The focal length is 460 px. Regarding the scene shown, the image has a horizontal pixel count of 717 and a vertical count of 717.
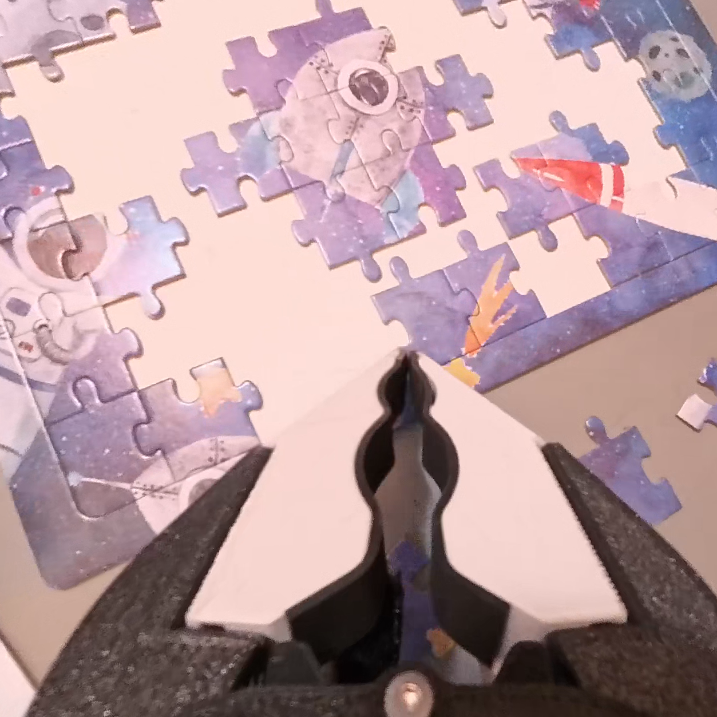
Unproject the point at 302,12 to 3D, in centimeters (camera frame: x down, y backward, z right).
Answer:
(-12.9, -19.3, -1.8)

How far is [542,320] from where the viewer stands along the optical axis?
159 mm

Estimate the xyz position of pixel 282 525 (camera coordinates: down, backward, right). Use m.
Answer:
(0.029, -0.077, -0.012)

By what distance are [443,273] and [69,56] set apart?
15.2 centimetres

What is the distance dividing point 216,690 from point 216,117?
0.180 meters

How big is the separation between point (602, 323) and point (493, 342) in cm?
4.1

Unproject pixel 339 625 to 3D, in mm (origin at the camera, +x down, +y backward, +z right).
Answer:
(41, -67, -2)

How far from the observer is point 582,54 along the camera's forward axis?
0.188m

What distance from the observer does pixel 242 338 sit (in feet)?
0.525

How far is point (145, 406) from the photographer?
0.504ft

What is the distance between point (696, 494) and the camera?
142mm

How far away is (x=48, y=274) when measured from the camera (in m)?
0.165

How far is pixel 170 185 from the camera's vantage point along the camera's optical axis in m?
0.174

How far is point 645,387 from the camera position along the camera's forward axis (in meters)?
0.153

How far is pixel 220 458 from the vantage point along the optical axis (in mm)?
149
